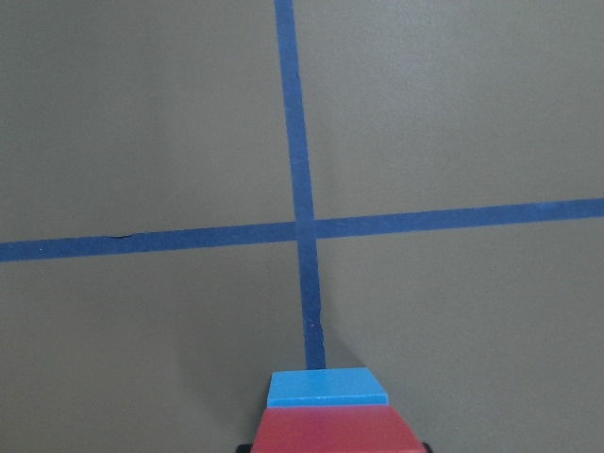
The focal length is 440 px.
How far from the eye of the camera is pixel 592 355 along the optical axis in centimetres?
22.4

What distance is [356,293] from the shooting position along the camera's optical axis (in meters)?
0.23

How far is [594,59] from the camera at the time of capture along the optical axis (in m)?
0.24

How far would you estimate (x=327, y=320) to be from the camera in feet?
0.73

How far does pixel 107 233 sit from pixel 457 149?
7.38 inches

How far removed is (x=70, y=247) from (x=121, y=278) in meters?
0.03

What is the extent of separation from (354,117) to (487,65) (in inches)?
3.04

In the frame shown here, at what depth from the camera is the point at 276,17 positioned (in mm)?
236

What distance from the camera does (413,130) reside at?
9.12 inches

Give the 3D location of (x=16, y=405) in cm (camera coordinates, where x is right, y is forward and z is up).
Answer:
(-14.3, 21.8, -8.8)

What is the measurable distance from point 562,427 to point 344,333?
12.0 centimetres

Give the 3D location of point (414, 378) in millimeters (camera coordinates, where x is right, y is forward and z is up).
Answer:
(57, 222, -76)

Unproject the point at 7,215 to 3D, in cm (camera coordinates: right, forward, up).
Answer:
(-15.3, 22.6, 0.7)

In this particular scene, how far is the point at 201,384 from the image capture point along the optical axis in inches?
8.68

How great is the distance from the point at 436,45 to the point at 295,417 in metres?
0.20

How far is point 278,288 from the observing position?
225mm

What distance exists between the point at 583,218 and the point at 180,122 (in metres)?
0.22

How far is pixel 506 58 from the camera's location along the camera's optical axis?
235 mm
